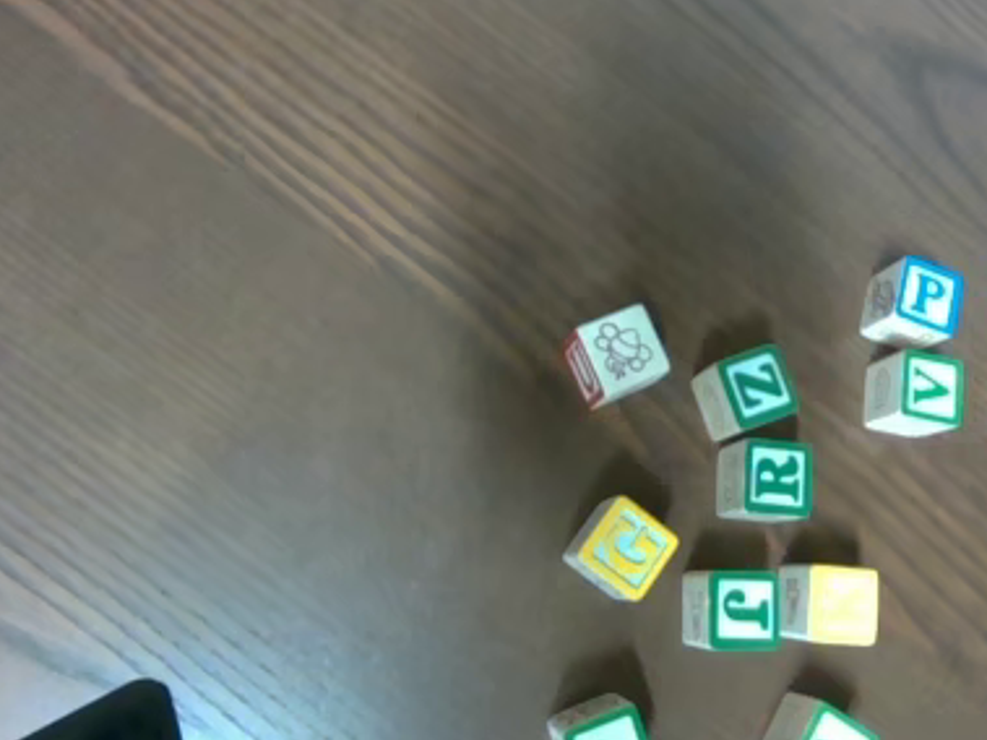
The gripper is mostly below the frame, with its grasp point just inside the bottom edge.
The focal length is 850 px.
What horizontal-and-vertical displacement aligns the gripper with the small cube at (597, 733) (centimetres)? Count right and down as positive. [+0.5, +16.3]
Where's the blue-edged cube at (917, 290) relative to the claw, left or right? right
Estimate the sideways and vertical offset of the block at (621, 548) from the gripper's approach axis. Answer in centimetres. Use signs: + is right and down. [+1.4, +10.9]
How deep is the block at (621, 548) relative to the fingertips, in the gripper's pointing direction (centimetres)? 20.0
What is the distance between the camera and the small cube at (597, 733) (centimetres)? 31.0
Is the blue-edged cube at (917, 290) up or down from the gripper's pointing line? down
